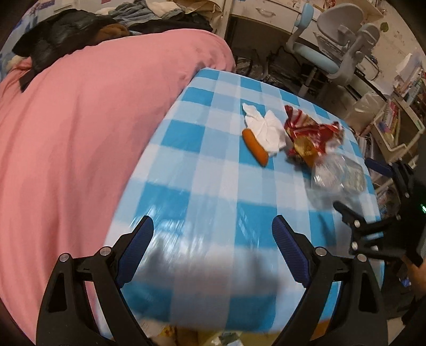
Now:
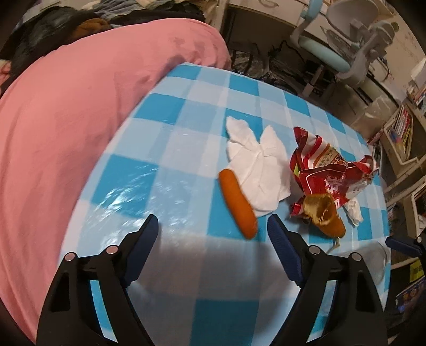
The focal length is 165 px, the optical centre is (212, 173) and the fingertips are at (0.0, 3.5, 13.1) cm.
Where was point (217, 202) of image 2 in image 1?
[242, 148]
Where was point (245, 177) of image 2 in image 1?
[257, 134]
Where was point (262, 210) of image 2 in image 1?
[269, 151]
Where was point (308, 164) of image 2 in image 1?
[295, 126]
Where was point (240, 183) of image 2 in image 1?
[255, 136]
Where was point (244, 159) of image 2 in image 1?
[256, 125]
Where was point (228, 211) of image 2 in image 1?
[249, 150]
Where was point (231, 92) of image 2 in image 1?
[242, 89]
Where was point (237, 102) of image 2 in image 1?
[247, 95]
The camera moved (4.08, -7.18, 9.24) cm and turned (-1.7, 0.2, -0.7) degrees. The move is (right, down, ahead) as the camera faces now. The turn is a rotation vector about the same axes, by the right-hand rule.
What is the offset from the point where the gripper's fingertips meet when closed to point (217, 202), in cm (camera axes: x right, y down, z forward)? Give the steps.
Match in image 1: (242, 148)
Lens distortion: small
Corrected for the turn = (242, 148) rotated by (1.7, -0.2, 0.7) degrees = (242, 143)
Disparity in y = 143 - 202 = -59 px
Pixels from centre = 143 - 173 = -30 px
Depth = (focal length * move down - pixels from centre * move ahead) / disparity = (165 * (-7.18) - (-30) * 9.24) / (-59) = (-1184.7 - (-277.2)) / (-59) = -907.5 / (-59) = 15.4 cm
Right of the camera = (x - centre x) * depth / focal length = (217 - 212) * 15.4 / 165 = 0.5 cm
Down from the camera = (y - centre y) * depth / focal length = (202 - 173) * 15.4 / 165 = 2.7 cm
From the fingertips = (right, down, depth) - fingertips = (0.5, 2.7, 15.4) - (0.0, 3.5, 13.1) = (0.5, -0.8, 2.3) cm
Between the fingers? no
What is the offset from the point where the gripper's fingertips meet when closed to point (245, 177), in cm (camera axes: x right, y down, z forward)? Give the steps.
Match in image 1: (257, 134)
Lens distortion: small
Corrected for the turn = (257, 134) rotated by (1.7, -0.2, 0.7) degrees = (257, 129)
Disparity in y = 129 - 177 = -48 px
Pixels from centre = 129 - 173 = -44 px
Depth = (focal length * move down - pixels from centre * move ahead) / disparity = (165 * (-7.18) - (-44) * 9.24) / (-48) = (-1184.7 - (-406.56)) / (-48) = -778.14 / (-48) = 16.2 cm
Right of the camera = (x - centre x) * depth / focal length = (245 - 212) * 16.2 / 165 = 3.2 cm
Down from the camera = (y - centre y) * depth / focal length = (177 - 173) * 16.2 / 165 = 0.4 cm
From the fingertips = (right, down, depth) - fingertips = (3.2, 0.4, 16.2) - (0.0, 3.5, 13.1) = (3.2, -3.1, 3.1) cm
Between the fingers? no
